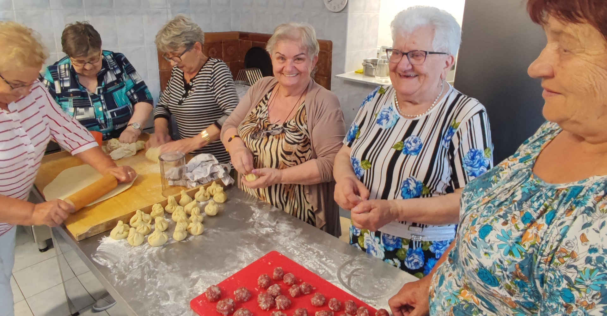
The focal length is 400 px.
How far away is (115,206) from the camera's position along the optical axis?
1.63m

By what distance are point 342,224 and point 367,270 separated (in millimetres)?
1371

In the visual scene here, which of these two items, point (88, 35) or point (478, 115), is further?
point (88, 35)

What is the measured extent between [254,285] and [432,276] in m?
0.53

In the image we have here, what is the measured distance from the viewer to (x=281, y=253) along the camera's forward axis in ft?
4.52

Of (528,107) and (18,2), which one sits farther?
(18,2)

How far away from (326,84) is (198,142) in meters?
1.66

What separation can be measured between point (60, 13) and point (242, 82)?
148 centimetres

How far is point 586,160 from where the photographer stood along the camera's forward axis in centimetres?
71

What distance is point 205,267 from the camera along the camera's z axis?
1.32m

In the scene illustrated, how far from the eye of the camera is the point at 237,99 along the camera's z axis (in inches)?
91.1

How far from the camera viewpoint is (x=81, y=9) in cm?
295

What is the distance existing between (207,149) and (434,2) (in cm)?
214

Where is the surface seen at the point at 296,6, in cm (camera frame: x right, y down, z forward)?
(-6, -136, 358)

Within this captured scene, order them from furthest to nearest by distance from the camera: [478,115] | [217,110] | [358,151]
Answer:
[217,110] → [358,151] → [478,115]

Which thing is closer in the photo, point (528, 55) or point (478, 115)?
point (478, 115)

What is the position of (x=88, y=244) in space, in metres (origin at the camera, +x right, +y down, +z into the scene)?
(-0.78, 0.31, 1.44)

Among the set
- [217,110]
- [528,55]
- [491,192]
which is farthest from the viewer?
[217,110]

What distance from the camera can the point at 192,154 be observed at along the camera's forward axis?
2369mm

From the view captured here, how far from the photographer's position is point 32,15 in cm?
276

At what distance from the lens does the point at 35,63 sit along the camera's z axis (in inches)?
55.1

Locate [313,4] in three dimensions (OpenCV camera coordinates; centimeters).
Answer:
(8, -134, 347)

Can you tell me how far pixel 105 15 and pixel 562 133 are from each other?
3230 millimetres
